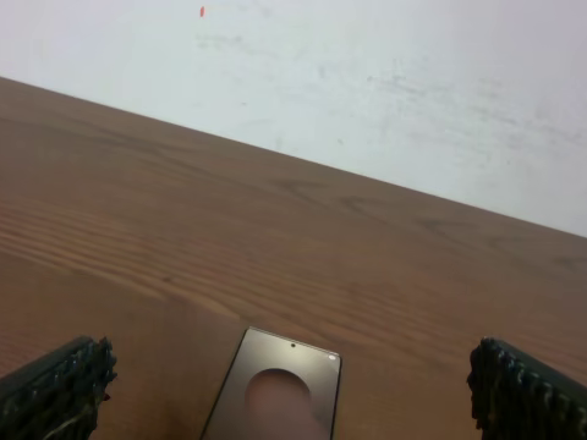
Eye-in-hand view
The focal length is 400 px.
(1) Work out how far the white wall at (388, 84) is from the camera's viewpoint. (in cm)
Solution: I'd estimate 54.9 cm.
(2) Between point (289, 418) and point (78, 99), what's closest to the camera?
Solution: It's point (289, 418).
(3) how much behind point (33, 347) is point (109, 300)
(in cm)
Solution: Point (109, 300) sits 4.7 cm further back.
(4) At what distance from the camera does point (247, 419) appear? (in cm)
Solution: Looks like 24.7 cm.
